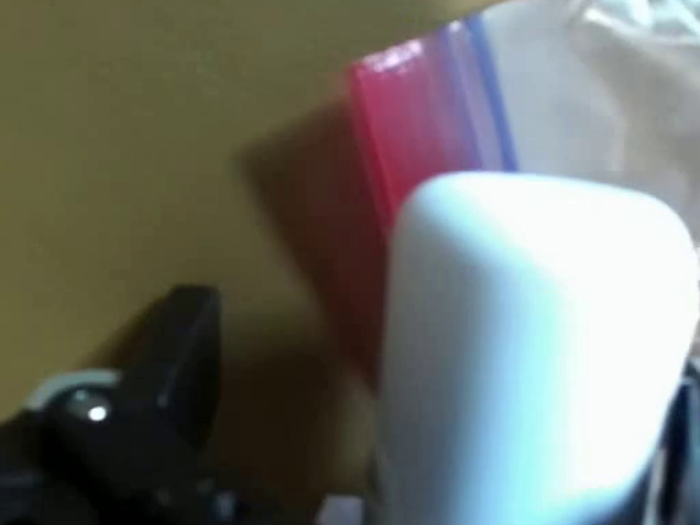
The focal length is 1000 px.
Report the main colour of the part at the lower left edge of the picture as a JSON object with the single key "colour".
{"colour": "black"}

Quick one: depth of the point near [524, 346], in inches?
4.6 in.

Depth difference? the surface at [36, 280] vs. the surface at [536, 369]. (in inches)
1.8 in.

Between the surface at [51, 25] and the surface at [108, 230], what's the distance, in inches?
1.4 in.

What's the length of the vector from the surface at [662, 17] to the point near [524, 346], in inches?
2.9 in.

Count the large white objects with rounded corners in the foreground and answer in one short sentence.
There is one large white object with rounded corners.

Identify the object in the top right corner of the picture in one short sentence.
It is a clear plastic bag or packet with a red end and a blue stripe.

